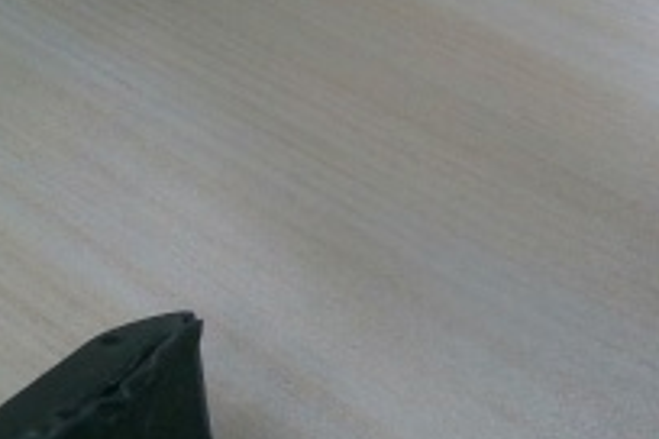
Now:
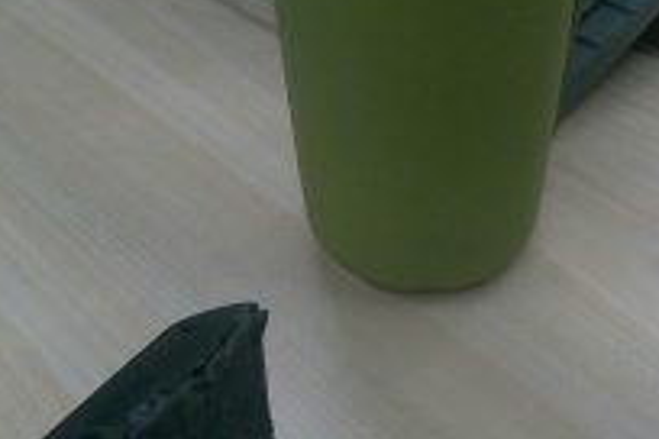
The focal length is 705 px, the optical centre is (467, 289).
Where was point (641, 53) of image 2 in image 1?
out of view
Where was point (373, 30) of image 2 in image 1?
out of view
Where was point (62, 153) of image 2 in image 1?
out of view
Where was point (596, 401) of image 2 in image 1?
out of view
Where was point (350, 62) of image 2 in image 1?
out of view
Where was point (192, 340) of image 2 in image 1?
on the gripper
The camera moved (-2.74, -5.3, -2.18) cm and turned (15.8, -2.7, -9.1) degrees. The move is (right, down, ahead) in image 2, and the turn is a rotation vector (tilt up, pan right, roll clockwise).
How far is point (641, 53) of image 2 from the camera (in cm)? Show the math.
Same point in image 1: out of view, so can't triangulate
Estimated depth: about 31.0 cm
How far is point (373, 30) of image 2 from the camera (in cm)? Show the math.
Same point in image 1: out of view, so can't triangulate
Estimated depth: about 14.6 cm
